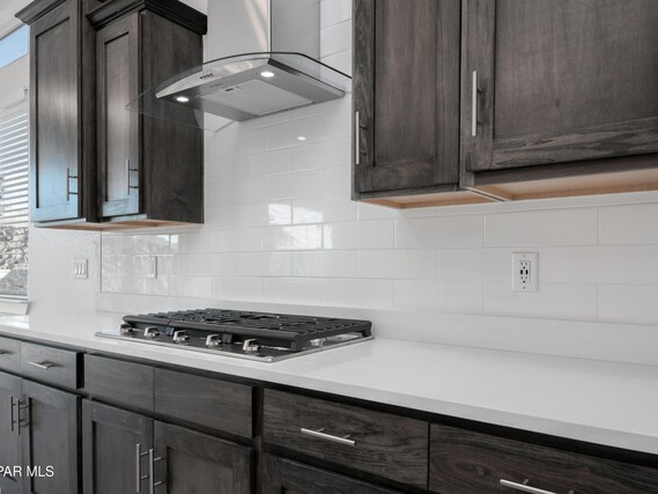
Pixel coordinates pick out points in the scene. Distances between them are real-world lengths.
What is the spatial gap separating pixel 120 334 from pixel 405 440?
120 cm

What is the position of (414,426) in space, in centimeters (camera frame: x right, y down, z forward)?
(18, 37, 103)

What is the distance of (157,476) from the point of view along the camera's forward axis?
1.55 m

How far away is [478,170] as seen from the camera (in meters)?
1.28

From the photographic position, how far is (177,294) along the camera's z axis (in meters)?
2.58

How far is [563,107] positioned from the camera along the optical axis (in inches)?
44.7

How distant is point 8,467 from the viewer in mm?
2264

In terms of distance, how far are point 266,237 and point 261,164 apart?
34 cm

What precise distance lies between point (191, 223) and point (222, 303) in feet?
1.49

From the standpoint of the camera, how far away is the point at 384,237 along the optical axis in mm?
1849

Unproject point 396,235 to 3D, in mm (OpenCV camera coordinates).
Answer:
(247, -42, 1819)

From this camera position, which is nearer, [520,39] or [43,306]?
[520,39]

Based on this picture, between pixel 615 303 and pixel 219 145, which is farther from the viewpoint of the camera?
pixel 219 145

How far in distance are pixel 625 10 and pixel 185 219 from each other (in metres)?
1.95

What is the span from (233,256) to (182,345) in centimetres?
82

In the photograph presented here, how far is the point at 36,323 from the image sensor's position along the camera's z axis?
2.25 m

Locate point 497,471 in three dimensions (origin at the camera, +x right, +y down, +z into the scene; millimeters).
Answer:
(317, 420, 921)

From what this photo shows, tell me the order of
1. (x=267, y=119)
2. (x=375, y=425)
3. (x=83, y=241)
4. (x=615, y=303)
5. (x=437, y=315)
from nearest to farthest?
1. (x=375, y=425)
2. (x=615, y=303)
3. (x=437, y=315)
4. (x=267, y=119)
5. (x=83, y=241)

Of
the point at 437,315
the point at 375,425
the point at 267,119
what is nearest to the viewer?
the point at 375,425

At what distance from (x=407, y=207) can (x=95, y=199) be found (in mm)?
1627

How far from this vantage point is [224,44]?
1.98 metres

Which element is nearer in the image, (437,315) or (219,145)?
(437,315)

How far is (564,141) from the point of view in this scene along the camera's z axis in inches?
44.5
